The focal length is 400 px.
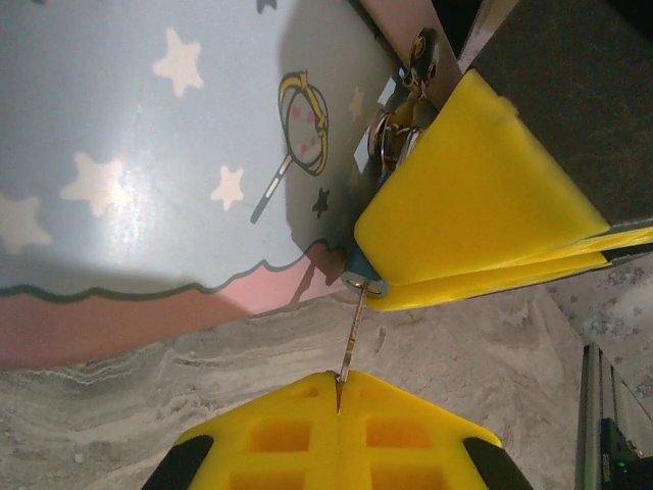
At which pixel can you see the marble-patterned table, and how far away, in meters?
(204, 398), 0.161 meters

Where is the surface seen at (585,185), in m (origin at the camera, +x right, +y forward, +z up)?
(0.040, 0.063, 0.010)

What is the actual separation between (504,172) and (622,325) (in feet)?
2.398

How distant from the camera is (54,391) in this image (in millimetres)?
128

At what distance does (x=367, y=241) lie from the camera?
3.08 inches

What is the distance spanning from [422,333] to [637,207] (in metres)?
0.254

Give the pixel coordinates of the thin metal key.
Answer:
[351,339]

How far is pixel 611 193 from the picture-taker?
0.062 meters

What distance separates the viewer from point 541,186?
0.064 meters

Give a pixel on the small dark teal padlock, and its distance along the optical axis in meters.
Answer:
[362, 277], 0.084 meters

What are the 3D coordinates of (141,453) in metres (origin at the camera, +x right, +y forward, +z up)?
(-0.065, 0.136, -0.071)

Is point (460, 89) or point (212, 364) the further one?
point (212, 364)

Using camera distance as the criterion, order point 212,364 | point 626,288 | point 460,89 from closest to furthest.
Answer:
1. point 460,89
2. point 212,364
3. point 626,288

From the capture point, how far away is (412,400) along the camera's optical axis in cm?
7.6

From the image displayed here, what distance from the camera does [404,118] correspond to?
0.297 feet

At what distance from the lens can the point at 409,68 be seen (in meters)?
0.085

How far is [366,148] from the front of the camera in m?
0.085

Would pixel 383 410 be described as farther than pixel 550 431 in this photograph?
No

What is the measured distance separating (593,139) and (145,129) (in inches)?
2.57

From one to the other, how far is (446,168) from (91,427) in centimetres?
13.7
